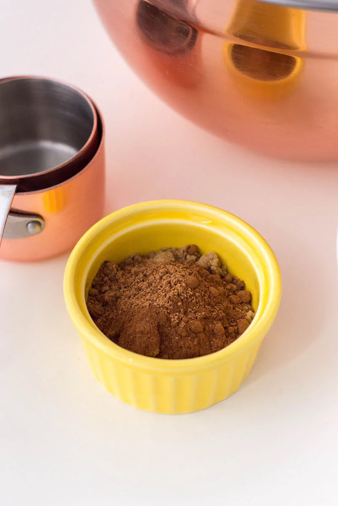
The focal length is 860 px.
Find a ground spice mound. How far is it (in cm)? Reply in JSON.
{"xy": [170, 304], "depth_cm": 28.5}
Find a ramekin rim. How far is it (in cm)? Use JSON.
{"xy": [171, 363], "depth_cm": 25.9}
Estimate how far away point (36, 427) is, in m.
0.285
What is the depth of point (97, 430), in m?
0.284
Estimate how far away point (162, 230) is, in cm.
30.9
